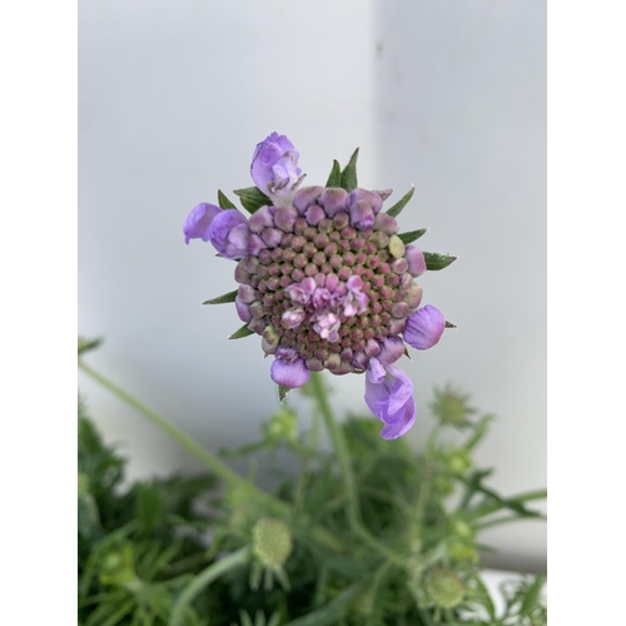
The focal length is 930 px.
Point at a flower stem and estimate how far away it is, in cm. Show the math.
Location: (207, 456)
Edge pixels: (79, 363), (342, 551)
Span in the image = sqrt((342 - 79)^2 + (551 - 363)^2) = 323 px
Real span: about 7.7 cm
Distance = focal length * real span / span in the image = 930 * 7.7 / 323 = 22.2 cm
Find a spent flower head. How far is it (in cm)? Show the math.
Location: (326, 278)
Edge pixels: (251, 165), (413, 421)
Span in the image = sqrt((413 - 251)^2 + (421 - 165)^2) = 303 px
Real span: about 4.6 cm
Distance = focal length * real span / span in the image = 930 * 4.6 / 303 = 14.1 cm
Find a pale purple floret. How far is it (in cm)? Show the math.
Location: (389, 398)
Edge pixels: (377, 359), (401, 435)
Span in the image = sqrt((401 - 377)^2 + (435 - 359)^2) = 80 px
Real span: about 1.2 cm
Distance = focal length * real span / span in the image = 930 * 1.2 / 80 = 13.9 cm
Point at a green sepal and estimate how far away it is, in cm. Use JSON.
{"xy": [349, 174], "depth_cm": 14.7}
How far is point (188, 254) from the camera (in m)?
0.238
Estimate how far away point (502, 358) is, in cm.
23.5
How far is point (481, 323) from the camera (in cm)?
22.9
